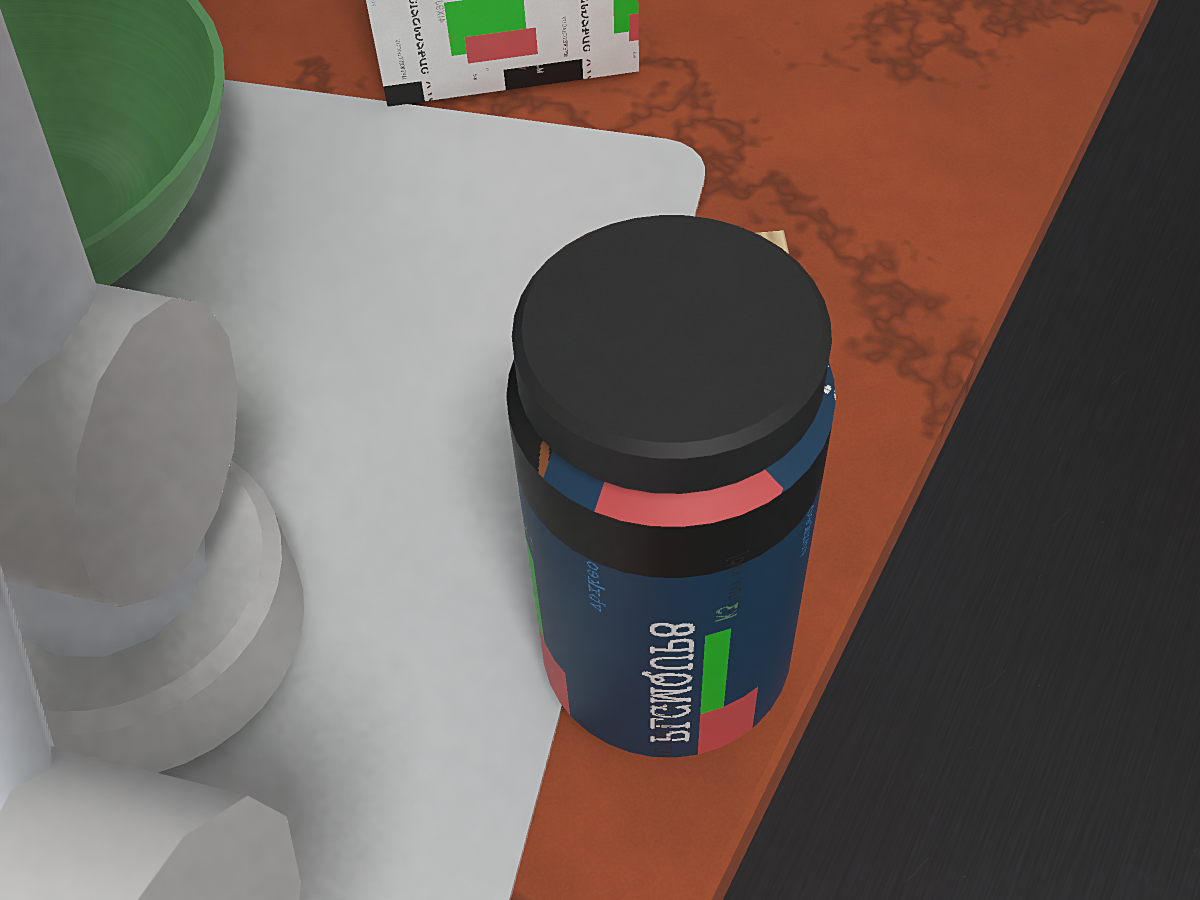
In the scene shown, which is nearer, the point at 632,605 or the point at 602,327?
the point at 602,327

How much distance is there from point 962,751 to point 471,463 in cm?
89.9

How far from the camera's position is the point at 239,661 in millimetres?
332

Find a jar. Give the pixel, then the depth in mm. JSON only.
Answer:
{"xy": [669, 473], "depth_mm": 243}

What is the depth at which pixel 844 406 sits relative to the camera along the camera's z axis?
410mm

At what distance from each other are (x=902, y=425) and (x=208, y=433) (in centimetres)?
20.3

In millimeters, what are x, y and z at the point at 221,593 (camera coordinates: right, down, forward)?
(-93, 35, 337)

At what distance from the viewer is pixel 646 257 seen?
0.265 meters

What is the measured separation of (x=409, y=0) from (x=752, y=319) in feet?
0.841

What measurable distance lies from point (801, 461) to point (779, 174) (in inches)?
9.17

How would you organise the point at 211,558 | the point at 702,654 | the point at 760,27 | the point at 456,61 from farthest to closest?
the point at 760,27, the point at 456,61, the point at 211,558, the point at 702,654

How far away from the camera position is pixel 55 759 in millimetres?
152

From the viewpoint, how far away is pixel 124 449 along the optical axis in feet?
0.888

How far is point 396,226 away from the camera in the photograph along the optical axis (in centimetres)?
45.8

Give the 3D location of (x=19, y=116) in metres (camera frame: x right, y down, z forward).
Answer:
(-0.100, -0.058, 0.237)

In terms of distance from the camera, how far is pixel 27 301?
0.250m

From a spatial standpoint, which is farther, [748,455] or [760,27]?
[760,27]

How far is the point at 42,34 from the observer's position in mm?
478
